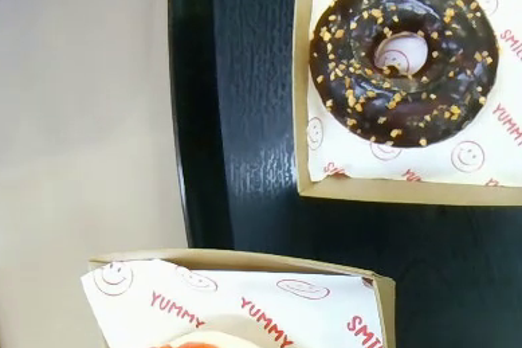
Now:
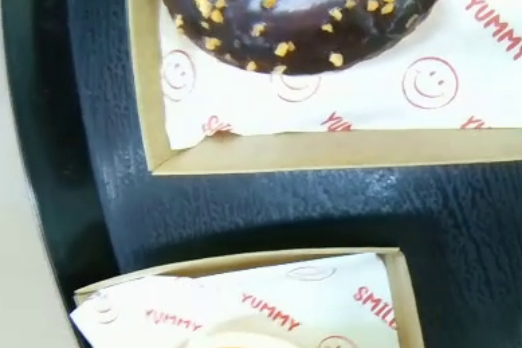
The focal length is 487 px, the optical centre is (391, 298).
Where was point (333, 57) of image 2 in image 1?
[421, 140]
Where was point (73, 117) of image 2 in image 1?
[215, 145]
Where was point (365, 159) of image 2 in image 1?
[428, 199]
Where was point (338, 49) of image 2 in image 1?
[425, 136]
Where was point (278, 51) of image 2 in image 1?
[392, 134]
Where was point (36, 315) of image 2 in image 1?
hidden
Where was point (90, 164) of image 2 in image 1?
[224, 181]
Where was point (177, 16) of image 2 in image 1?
[328, 100]
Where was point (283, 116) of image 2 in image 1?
[378, 167]
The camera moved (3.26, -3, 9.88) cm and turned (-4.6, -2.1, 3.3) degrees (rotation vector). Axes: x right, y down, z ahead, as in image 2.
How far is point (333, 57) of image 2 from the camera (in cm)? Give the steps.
In image 1: (421, 140)
Lens distortion: too large to triangulate
Depth by eye ≈ 11.7 cm
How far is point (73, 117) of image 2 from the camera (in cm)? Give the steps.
In image 1: (215, 145)
Lens distortion: too large to triangulate
Depth by eye ≈ 16.4 cm
